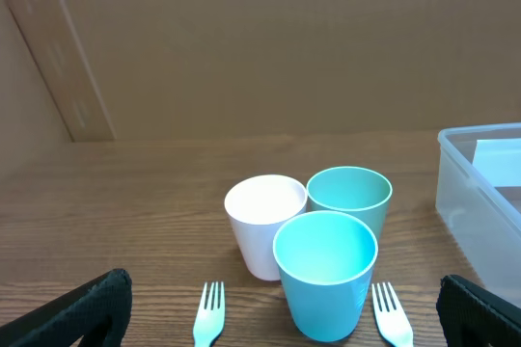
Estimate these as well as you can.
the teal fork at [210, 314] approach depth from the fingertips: 12.1 cm
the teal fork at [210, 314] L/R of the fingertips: left
